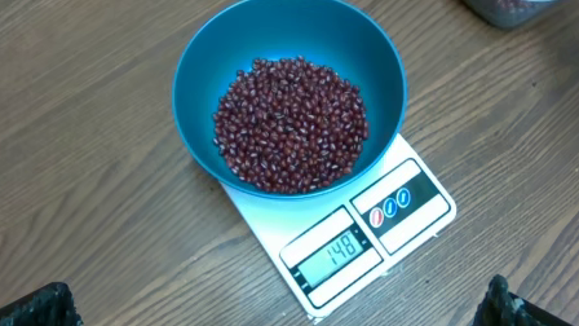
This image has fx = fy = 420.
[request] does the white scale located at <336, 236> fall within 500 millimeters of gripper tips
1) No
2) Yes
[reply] 2) Yes
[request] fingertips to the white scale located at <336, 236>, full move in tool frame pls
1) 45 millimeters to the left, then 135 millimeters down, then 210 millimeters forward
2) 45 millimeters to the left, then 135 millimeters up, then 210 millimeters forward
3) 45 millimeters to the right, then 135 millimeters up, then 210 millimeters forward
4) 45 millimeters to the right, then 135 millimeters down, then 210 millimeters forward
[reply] 4) 45 millimeters to the right, then 135 millimeters down, then 210 millimeters forward
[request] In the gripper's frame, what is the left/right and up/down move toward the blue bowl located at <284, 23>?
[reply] 2 millimeters to the right, then 19 millimeters up
